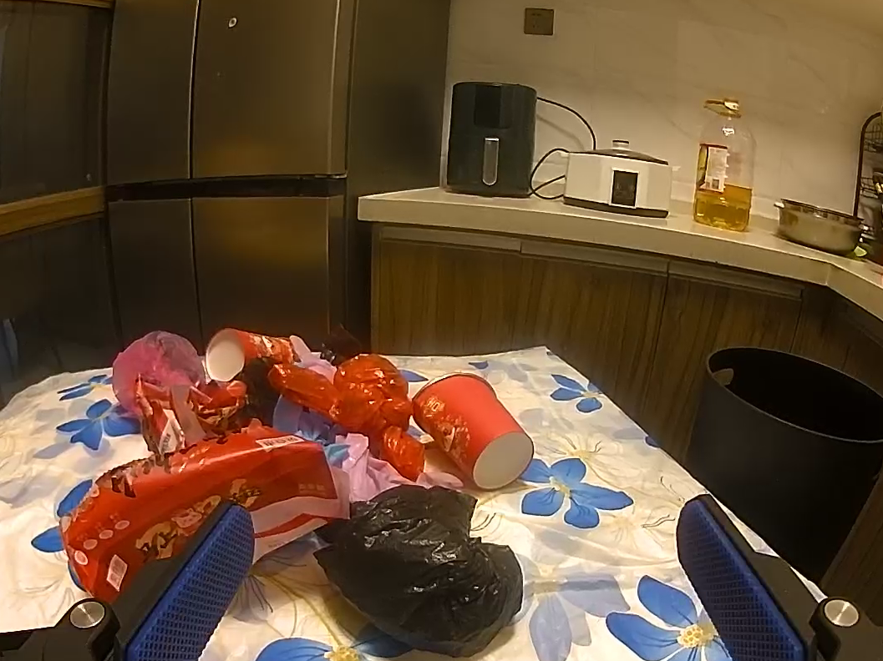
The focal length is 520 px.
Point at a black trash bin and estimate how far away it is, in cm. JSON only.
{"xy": [792, 441], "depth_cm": 35.8}
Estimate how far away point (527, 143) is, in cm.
126.0
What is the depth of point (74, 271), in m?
1.089
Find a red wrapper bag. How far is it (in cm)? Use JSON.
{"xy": [142, 508], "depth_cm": 19.7}
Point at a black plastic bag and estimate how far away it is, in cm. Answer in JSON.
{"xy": [407, 561], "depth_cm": 24.1}
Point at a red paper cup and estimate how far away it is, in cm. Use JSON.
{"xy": [458, 410], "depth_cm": 38.9}
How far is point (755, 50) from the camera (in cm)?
113.9
